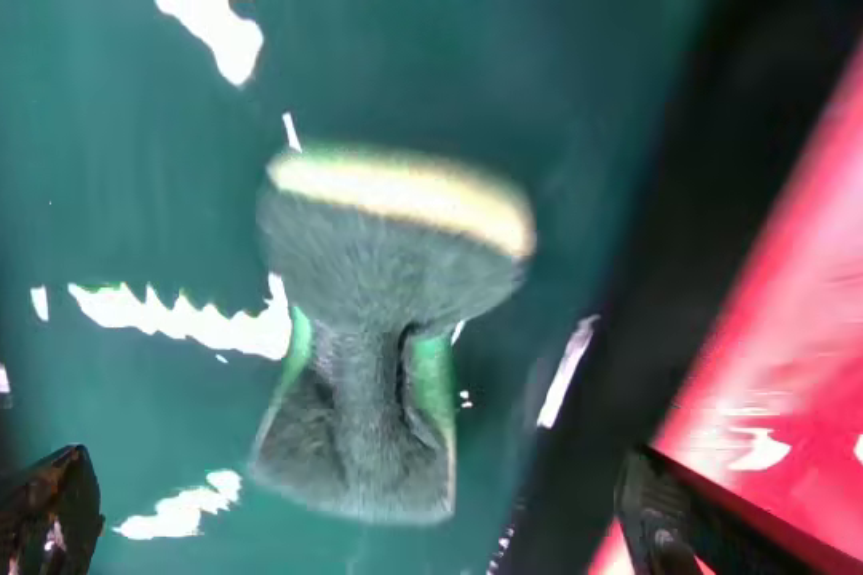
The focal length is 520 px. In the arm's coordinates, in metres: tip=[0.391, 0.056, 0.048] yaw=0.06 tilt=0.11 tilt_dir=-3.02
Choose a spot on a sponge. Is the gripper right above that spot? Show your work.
Sponge: pixel (390, 304)
Spot straight below the gripper: (365, 394)
Error right in the picture ≈ 0.005 m
Error up in the picture ≈ 0.024 m
Picture right, in the arm's axes = (cos(yaw), sin(yaw)) = (cos(0.06), sin(0.06)) = (0.998, 0.060)
Picture up, in the arm's axes = (-sin(yaw), cos(yaw)) = (-0.060, 0.998)
Move = error right × picture right + error up × picture up = 0.005 × (0.998, 0.060) + 0.024 × (-0.060, 0.998) = (0.004, 0.024) m
New position = tip + move = (0.391, 0.056) + (0.004, 0.024) = (0.395, 0.080) m
Length of the move = √(0.004² + 0.024²) = 0.024 m
Lined up (within 0.02 m)? 0.024 ≥ 0.02, so no
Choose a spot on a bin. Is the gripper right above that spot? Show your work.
Bin: pixel (88, 176)
Spot straight below the gripper: (365, 394)
Error right in the picture ≈ -0.072 m
Error up in the picture ≈ 0.039 m
Picture right, in the arm's axes = (cos(yaw), sin(yaw)) = (cos(0.06), sin(0.06)) = (0.998, 0.060)
Picture up, in the arm's axes = (-sin(yaw), cos(yaw)) = (-0.060, 0.998)
Move = error right × picture right + error up × picture up = -0.072 × (0.998, 0.060) + 0.039 × (-0.060, 0.998) = (-0.074, 0.035) m
New position = tip + move = (0.391, 0.056) + (-0.074, 0.035) = (0.317, 0.091) m
Length of the move = √((-0.074)² + 0.035²) = 0.082 m
Lined up (within 0.02 m)? 0.082 ≥ 0.02, so no
